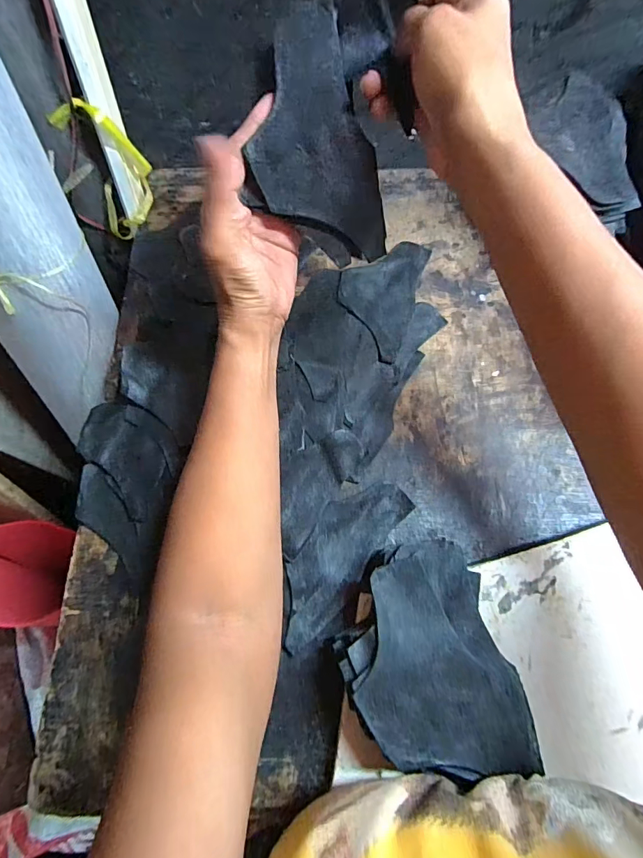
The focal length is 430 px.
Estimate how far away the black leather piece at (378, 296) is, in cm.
44.5
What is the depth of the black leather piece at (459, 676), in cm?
27.5
